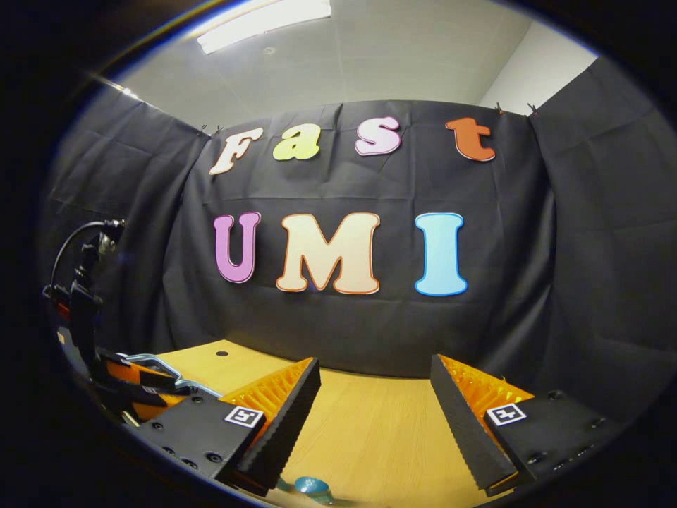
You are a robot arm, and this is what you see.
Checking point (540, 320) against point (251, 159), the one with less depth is point (540, 320).
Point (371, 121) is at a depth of 85 centimeters.
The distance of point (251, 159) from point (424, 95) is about 205 centimeters.
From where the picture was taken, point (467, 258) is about 65 centimeters away.
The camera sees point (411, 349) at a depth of 67 centimeters.
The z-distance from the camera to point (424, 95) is 172 centimeters.
